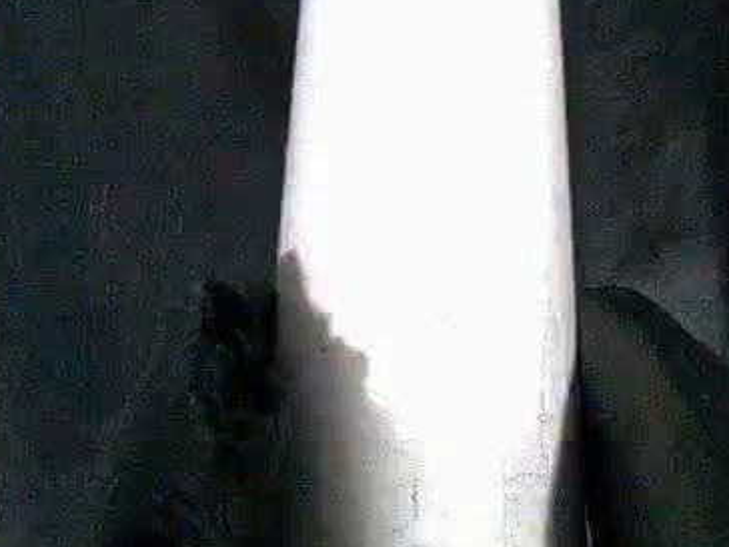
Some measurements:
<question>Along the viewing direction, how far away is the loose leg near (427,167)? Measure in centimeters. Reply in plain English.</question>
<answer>In camera coordinates, the loose leg near (427,167) has a depth of 9.3 cm.</answer>
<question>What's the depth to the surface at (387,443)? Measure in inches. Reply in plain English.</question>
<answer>The camera is separated from the surface at (387,443) by 3.3 in.</answer>
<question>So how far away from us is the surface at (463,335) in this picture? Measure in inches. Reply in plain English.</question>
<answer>The surface at (463,335) lies at roughly 3.4 in from the camera.</answer>
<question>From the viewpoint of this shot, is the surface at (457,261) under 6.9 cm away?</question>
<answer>No.</answer>
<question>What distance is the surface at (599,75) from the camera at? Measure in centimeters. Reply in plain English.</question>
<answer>The surface at (599,75) is at a depth of 18.8 cm.</answer>
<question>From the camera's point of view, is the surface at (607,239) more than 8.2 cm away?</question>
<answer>Yes.</answer>
